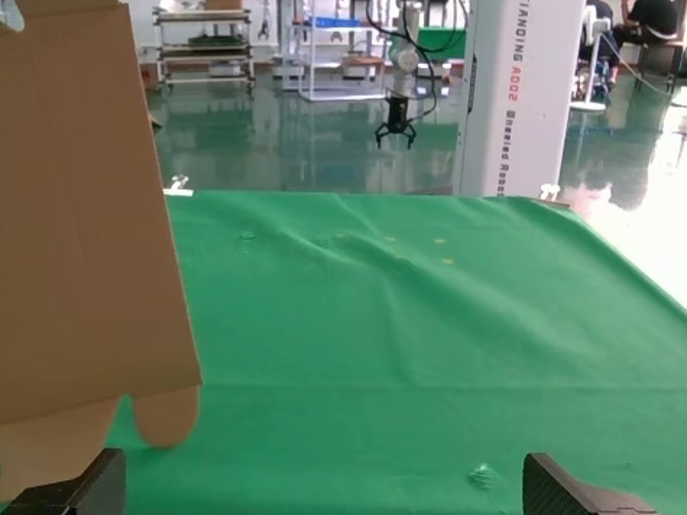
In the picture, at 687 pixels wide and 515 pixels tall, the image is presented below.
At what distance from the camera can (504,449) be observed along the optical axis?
1.240 feet

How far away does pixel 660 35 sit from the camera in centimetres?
505.6

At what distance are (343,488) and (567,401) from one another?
190 millimetres

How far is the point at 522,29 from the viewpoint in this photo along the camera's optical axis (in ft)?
5.648

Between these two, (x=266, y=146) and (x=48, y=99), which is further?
(x=266, y=146)

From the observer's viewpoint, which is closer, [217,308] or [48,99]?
[48,99]

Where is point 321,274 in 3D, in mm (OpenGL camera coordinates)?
(-24, -17, -606)

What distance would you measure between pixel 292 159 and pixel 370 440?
302.8cm

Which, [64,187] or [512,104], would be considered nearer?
[64,187]

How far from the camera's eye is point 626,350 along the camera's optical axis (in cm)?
50.0

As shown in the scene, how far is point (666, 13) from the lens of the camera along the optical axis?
499.0 cm

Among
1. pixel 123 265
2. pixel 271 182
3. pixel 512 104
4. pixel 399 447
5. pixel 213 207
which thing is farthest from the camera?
pixel 271 182

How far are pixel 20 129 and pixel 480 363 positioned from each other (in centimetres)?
36.9

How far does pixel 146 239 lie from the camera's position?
289 millimetres

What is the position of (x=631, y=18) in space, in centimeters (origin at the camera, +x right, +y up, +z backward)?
(258.2, 215.5, -514.5)

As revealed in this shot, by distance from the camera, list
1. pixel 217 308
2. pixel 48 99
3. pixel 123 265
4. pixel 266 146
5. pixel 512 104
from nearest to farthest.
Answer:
pixel 48 99 → pixel 123 265 → pixel 217 308 → pixel 512 104 → pixel 266 146

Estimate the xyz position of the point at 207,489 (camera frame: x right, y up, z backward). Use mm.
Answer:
(-79, -135, -330)

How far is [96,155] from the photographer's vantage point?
265 mm

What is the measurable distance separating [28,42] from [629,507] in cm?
27.2

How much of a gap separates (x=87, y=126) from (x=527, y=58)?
1750mm

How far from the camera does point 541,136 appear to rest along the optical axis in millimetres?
1902

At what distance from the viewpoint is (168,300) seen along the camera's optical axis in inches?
12.02

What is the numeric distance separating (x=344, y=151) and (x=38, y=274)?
3328mm
